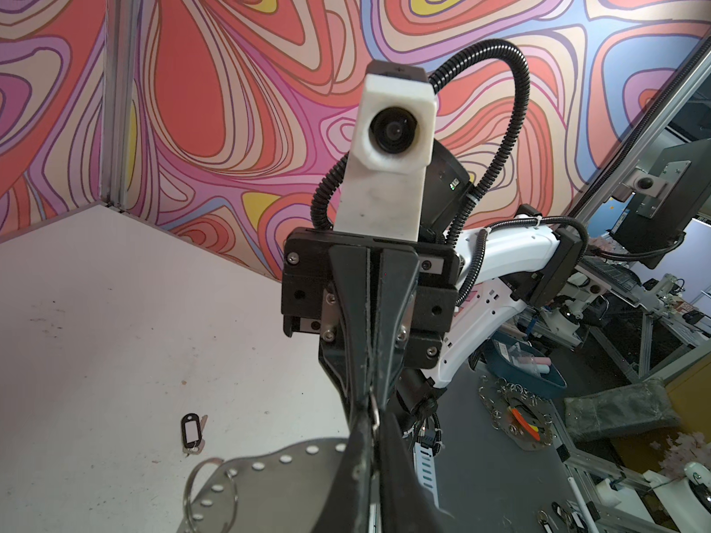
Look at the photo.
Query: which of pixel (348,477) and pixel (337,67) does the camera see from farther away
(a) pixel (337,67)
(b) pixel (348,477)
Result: (a)
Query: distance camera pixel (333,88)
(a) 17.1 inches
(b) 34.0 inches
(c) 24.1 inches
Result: (c)
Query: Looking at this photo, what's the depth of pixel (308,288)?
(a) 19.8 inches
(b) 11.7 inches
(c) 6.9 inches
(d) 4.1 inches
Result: (c)
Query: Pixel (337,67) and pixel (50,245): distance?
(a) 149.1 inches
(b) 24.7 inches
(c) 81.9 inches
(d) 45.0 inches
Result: (b)
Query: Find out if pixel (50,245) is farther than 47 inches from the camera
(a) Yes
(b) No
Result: (b)
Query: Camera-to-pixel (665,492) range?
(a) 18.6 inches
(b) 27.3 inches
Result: (b)
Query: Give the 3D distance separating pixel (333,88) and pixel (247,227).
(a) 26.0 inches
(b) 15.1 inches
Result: (b)
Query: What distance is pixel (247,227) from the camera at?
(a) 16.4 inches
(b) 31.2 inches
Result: (b)
